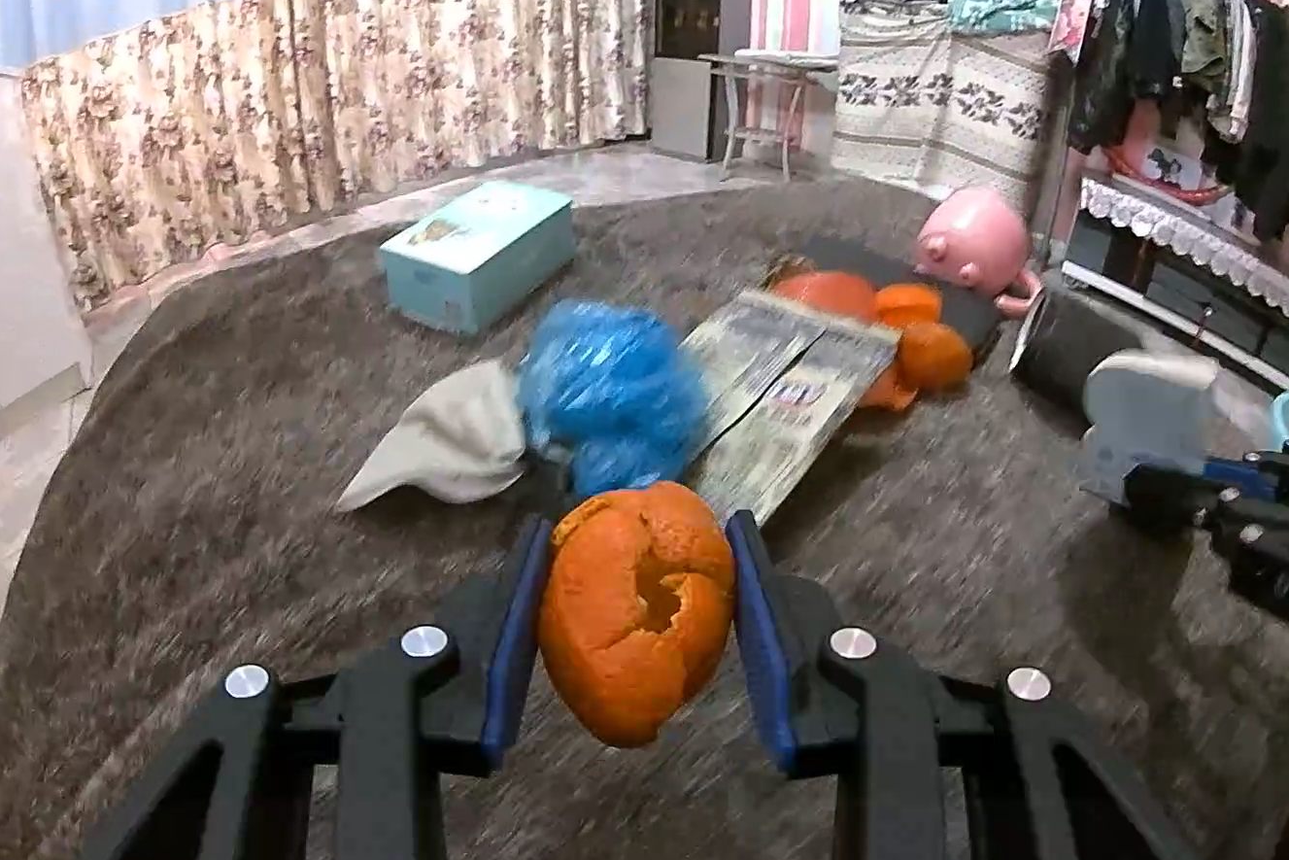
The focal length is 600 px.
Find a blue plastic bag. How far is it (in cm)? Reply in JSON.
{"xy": [608, 388], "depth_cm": 20.7}
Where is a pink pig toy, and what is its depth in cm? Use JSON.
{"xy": [977, 247], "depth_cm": 35.7}
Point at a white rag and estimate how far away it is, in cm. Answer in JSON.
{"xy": [453, 446], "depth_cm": 22.6}
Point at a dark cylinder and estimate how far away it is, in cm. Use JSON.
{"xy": [1065, 339], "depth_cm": 26.8}
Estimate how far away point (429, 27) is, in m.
2.043
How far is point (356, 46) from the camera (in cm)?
185.9
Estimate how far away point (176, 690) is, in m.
0.138
